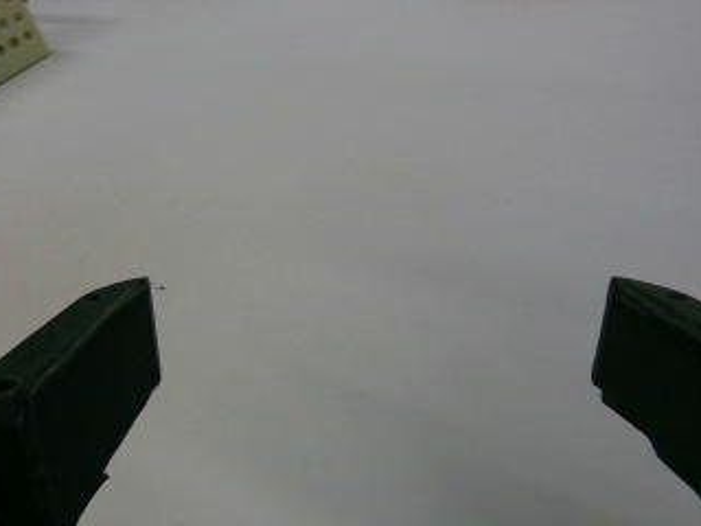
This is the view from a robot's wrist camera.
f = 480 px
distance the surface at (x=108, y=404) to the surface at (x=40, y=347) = 1.5 centimeters
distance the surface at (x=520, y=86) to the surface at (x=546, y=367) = 18.7 centimeters
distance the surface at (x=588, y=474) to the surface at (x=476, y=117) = 19.1 centimeters
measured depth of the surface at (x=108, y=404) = 7.5 centimeters
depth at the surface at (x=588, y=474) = 13.6 centimeters
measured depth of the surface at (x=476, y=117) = 26.6 centimeters
